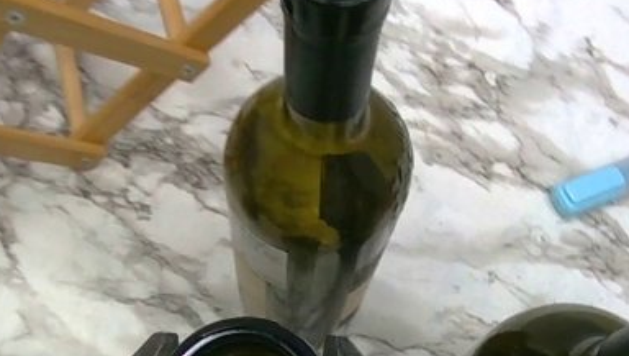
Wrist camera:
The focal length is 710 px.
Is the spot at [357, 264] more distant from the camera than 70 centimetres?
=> No.
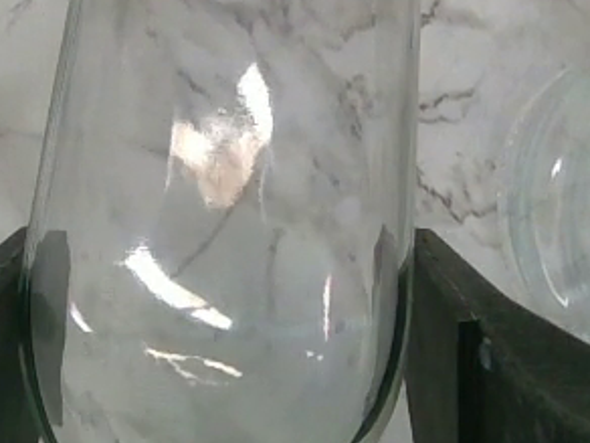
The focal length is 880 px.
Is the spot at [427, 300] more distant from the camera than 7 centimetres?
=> Yes.
